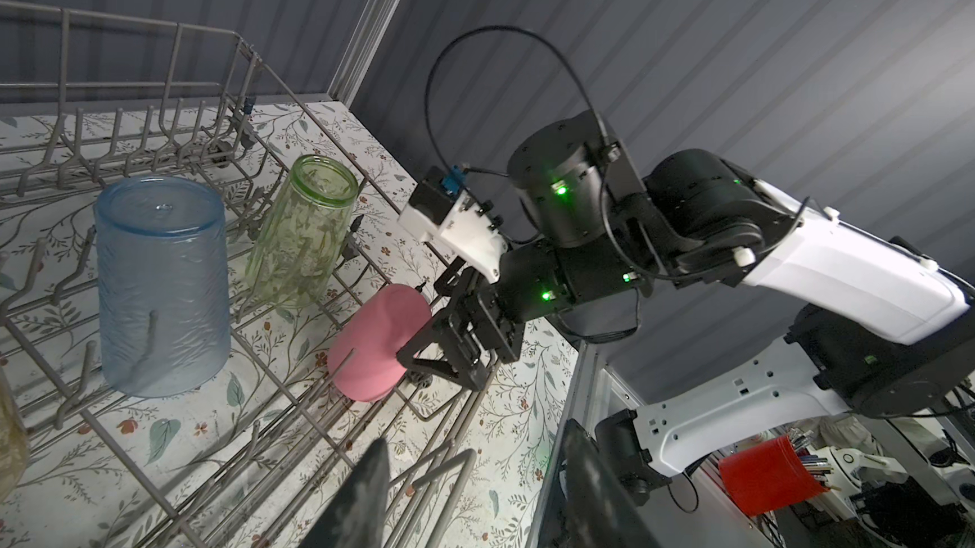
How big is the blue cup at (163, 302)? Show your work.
Physical size ≈ 15.3 cm
Opposite edges: (158, 176), (167, 395)
Size in pixels = √((167 - 158)² + (395 - 176)²) = 219 px
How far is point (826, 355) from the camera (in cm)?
35.3
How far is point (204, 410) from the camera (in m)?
0.339
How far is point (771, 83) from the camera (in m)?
0.552
